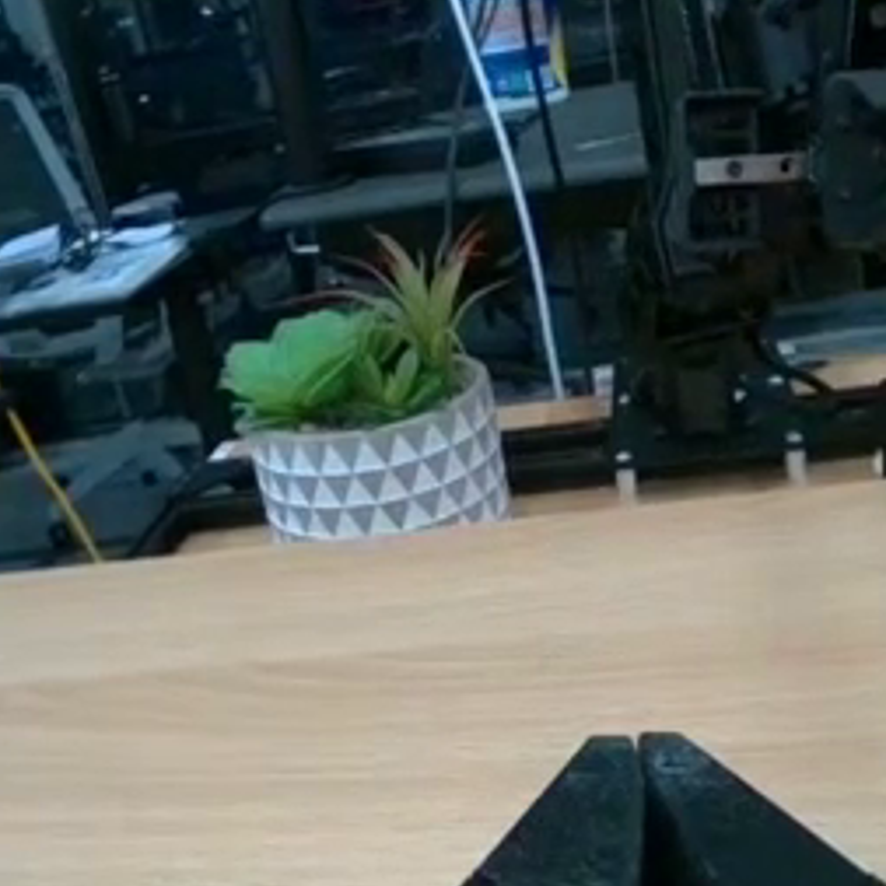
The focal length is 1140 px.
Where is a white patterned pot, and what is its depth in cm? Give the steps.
Pixel: (404, 478)
Opposite edges: (256, 476), (497, 436)
Apparent size = sqrt((497 - 256)**2 + (476 - 436)**2) = 244 px
Actual size ~ 12.7 cm
Distance from the camera = focal length * actual size / apparent size = 1140 * 12.7 / 244 = 59.3 cm
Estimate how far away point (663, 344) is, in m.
0.71
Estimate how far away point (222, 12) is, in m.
3.10
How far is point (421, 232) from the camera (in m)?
1.03
